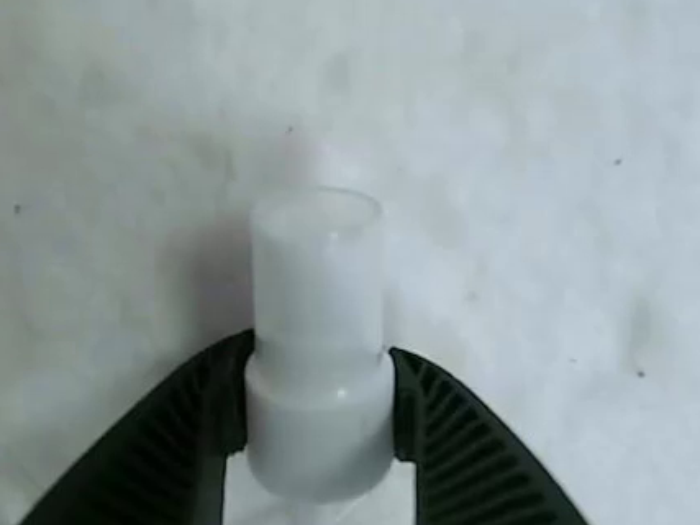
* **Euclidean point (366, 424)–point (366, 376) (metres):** 0.008
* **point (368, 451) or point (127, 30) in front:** point (368, 451)
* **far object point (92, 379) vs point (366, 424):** point (92, 379)
